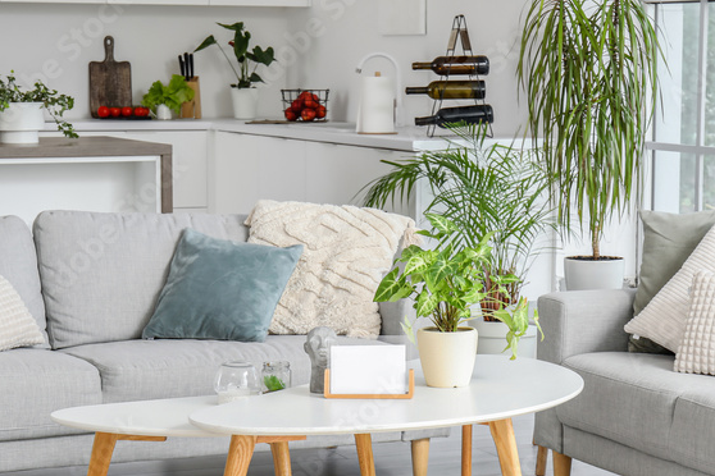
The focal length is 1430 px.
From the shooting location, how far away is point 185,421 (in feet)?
9.80

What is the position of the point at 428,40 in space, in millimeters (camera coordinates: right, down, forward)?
(347, -964, 6998)

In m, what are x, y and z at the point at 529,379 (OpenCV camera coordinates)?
(0.39, 0.32, 3.24)

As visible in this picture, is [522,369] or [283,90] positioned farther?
[283,90]

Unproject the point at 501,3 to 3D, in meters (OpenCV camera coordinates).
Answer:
(0.64, -1.04, 6.34)

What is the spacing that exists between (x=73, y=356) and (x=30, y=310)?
282mm

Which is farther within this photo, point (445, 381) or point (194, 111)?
point (194, 111)

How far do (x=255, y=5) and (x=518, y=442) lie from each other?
14.4ft

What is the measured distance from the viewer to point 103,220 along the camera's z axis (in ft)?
14.0

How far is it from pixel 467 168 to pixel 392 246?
4.35 feet

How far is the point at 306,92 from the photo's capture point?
302 inches

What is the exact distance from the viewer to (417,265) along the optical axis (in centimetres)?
310

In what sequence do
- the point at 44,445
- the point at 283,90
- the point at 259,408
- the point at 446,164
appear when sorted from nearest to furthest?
the point at 259,408, the point at 44,445, the point at 446,164, the point at 283,90

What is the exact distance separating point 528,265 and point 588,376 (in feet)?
7.58

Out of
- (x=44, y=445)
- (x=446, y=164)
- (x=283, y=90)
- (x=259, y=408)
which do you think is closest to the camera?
(x=259, y=408)

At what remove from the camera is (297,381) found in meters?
3.81

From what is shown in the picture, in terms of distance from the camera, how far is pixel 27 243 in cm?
419

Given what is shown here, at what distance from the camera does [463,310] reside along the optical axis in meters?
3.15

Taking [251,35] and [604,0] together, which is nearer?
[604,0]

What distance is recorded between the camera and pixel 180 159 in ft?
26.3

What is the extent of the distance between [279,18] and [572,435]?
532 centimetres

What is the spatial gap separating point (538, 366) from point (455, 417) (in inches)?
24.6

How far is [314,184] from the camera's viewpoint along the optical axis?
22.6ft
